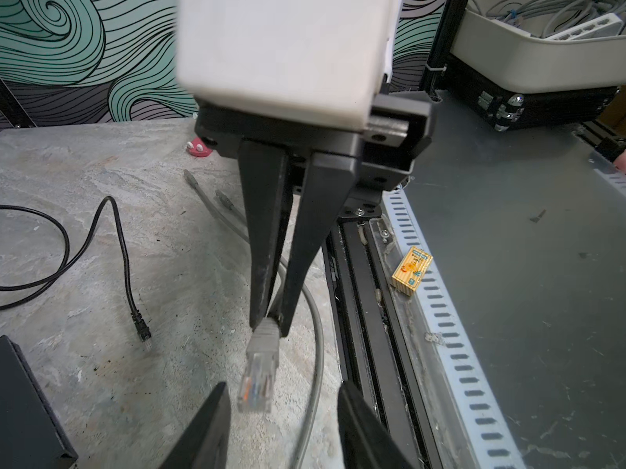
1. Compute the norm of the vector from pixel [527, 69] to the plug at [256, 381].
629 mm
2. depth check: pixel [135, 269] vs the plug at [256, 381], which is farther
pixel [135, 269]
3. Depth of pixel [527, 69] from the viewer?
493 mm
